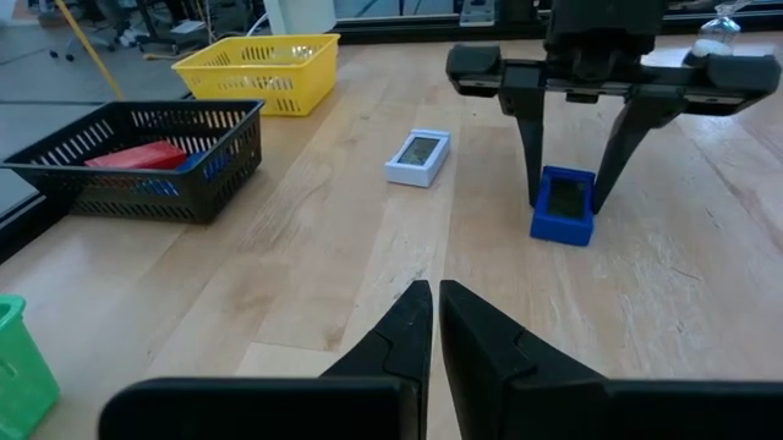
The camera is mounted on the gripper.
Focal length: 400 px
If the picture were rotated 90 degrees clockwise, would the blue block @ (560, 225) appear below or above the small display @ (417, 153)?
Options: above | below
below
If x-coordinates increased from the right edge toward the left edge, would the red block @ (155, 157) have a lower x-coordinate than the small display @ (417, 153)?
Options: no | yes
no
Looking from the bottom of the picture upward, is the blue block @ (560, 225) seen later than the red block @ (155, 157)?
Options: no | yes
no
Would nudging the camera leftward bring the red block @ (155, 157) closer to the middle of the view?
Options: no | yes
yes
